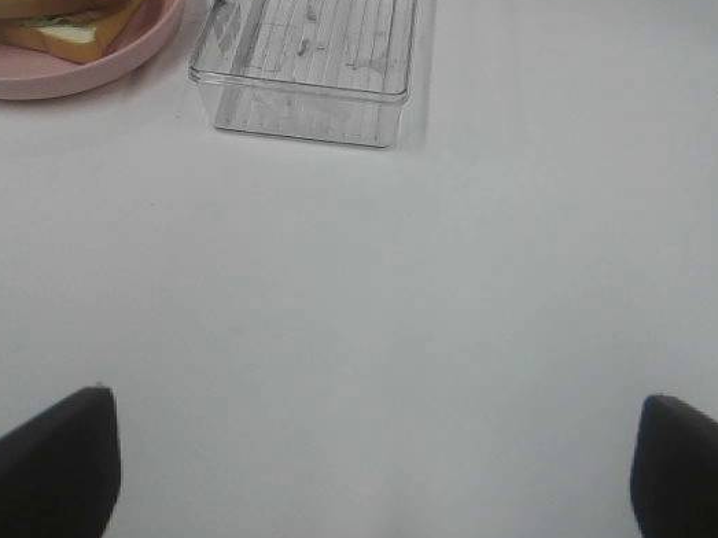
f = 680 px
the point at 655,529 observed depth = 115 mm
the point at 253,459 observed depth = 324 mm
the point at 481,205 observed depth = 417 mm
the point at 577,166 observed depth = 438 mm
the point at 159,133 observed depth = 438 mm
the point at 629,325 observed depth = 373 mm
